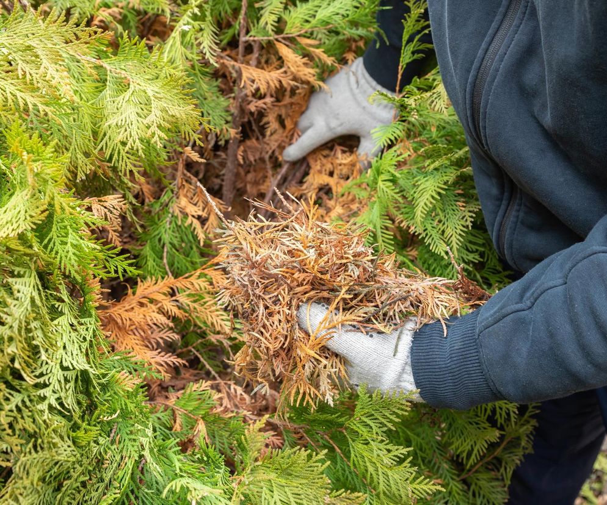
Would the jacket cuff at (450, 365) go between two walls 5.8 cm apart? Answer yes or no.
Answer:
no
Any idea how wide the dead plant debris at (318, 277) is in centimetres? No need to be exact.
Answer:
20
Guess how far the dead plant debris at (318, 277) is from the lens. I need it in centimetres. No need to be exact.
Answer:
80
